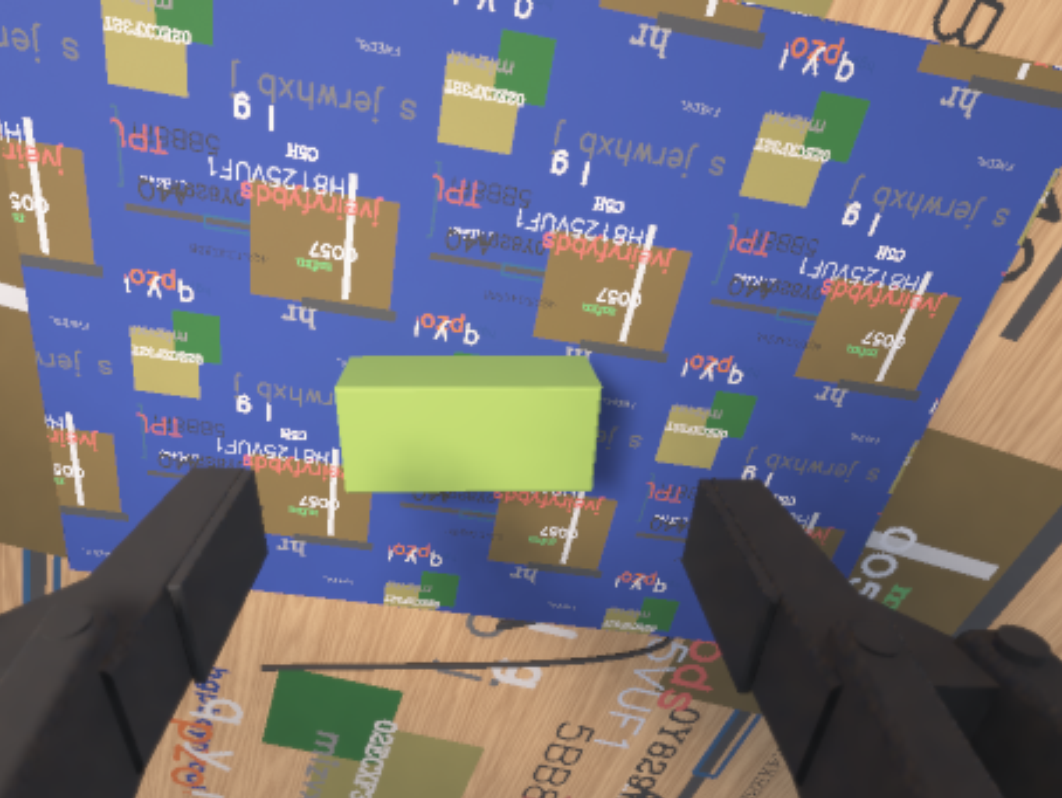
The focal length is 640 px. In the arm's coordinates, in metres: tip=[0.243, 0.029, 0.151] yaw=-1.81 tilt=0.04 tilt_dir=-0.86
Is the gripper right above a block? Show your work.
Block: pixel (469, 422)
Spot straight below the gripper: (473, 354)
Offset right in the image ≈ -0.001 m
Offset up in the image ≈ -0.009 m
Image right, in the arm's axes = (cos(yaw), sin(yaw)) = (cos(-1.81), sin(-1.81)) = (-0.237, -0.972)
Image up, in the arm's axes = (-sin(yaw), cos(yaw)) = (0.972, -0.237)
Move = offset right * image right + offset up * image up = -0.001 * (-0.237, -0.972) + (-0.009) * (0.972, -0.237) = (-0.009, 0.003) m
Target = tip + move = (0.243, 0.029) + (-0.009, 0.003) = (0.234, 0.032) m
Length of the move = sqrt((-0.009)^2 + 0.003^2) = 0.009 m
Lined up (within 0.02 m)? 0.009 < 0.02, so yes
